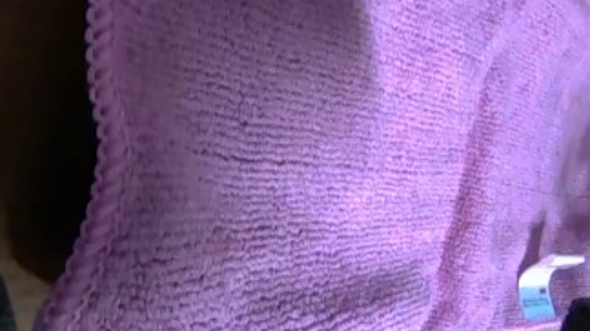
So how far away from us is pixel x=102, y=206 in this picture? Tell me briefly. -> The range from the camera to pixel x=102, y=206 is 9.2 cm.
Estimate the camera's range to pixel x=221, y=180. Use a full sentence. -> The distance between the camera and pixel x=221, y=180 comes out to 11.8 cm.
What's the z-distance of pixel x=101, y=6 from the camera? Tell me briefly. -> The camera sees pixel x=101, y=6 at a depth of 9.1 cm.
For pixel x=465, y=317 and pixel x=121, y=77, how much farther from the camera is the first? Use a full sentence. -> The camera's distance to pixel x=465, y=317 is greater than its distance to pixel x=121, y=77 by 13.0 cm.
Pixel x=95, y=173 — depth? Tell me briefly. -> Pixel x=95, y=173 has a depth from the camera of 10.4 cm.
